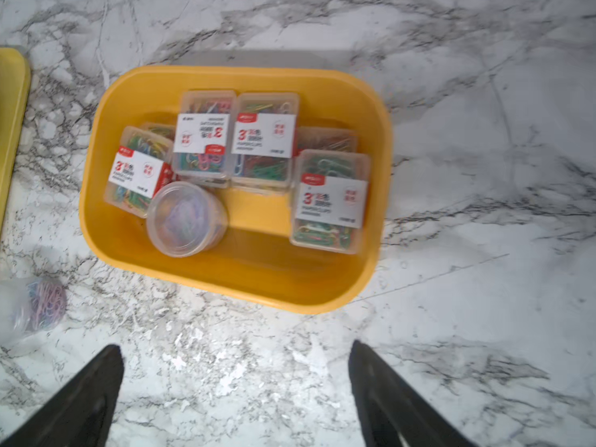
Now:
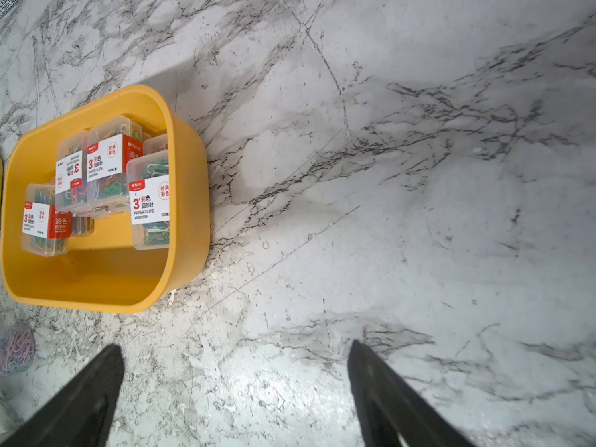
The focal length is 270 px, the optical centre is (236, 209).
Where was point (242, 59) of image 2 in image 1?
[411, 76]
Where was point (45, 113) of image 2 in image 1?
[116, 34]
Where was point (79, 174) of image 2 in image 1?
[222, 141]
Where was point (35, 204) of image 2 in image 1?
[137, 154]
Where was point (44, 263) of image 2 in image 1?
[126, 221]
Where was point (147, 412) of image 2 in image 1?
[229, 396]
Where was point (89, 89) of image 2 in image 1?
[194, 31]
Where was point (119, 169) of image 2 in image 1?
[286, 154]
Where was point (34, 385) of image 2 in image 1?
[60, 347]
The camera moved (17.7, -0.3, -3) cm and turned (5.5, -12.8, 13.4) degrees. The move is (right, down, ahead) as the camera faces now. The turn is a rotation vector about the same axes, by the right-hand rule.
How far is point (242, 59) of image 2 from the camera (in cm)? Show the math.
In image 1: (411, 76)
Lens distortion: small, but non-square pixels can throw off triangulation
Estimated depth ≈ 24.6 cm
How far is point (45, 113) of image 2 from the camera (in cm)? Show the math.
In image 1: (116, 34)
Lens distortion: small, but non-square pixels can throw off triangulation
Estimated depth ≈ 40.2 cm
